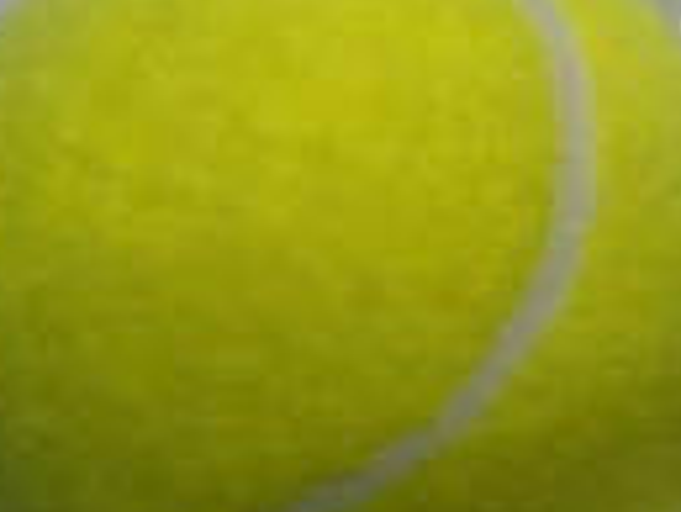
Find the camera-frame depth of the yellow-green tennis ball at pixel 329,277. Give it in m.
0.078 m
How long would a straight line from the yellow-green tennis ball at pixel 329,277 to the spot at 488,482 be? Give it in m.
0.018 m
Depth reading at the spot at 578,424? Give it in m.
0.082 m
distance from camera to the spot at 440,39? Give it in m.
0.084 m
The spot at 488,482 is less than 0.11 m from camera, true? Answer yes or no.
Yes
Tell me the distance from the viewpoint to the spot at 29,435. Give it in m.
0.085 m
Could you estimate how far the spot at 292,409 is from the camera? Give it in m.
0.079 m
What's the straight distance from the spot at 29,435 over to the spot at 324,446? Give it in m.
0.023 m
